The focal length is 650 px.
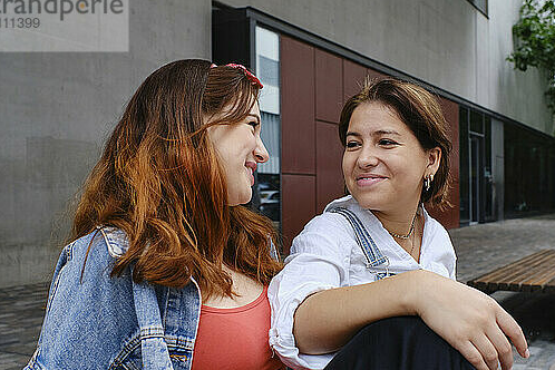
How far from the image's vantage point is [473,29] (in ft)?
64.1

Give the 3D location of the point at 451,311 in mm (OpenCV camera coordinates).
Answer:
(308, 223, 1142)

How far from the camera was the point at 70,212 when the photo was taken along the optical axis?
155cm

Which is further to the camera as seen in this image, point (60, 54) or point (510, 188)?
point (510, 188)

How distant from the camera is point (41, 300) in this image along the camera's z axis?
20.4 feet

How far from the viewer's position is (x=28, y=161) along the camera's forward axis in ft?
23.0

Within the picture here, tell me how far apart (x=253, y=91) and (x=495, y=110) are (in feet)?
70.1

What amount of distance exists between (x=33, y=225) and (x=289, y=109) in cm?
420

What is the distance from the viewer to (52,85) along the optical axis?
7.22 meters

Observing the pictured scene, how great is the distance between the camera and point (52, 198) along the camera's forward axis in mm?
7276

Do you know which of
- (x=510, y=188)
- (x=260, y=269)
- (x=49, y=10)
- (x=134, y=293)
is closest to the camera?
(x=134, y=293)

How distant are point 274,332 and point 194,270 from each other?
0.22m

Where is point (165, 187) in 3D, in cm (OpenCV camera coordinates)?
(-23, 1, 134)

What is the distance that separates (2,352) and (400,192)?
11.0 ft

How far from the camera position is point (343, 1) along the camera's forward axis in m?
12.1

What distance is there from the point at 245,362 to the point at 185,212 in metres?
0.34

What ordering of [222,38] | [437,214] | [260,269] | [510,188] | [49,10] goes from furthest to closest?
1. [510,188]
2. [437,214]
3. [222,38]
4. [49,10]
5. [260,269]

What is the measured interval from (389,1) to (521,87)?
12558mm

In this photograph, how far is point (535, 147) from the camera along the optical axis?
27.4 meters

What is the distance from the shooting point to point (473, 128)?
19477 mm

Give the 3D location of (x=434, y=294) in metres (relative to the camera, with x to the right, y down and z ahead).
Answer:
(0.28, 0.20, 1.17)

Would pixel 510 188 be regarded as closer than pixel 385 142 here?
No

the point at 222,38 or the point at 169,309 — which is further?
the point at 222,38
